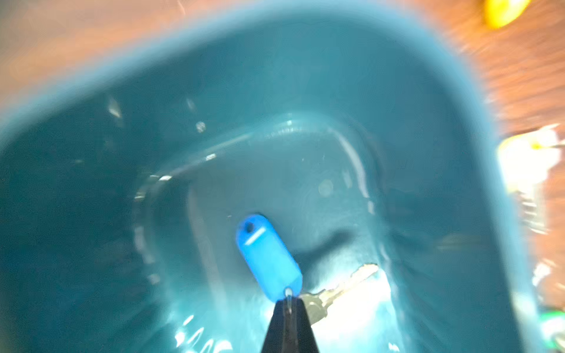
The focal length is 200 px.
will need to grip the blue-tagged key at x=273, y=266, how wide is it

0.020 meters

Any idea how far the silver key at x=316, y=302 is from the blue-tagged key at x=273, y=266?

0.040 meters

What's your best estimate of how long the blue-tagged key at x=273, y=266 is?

0.039 meters

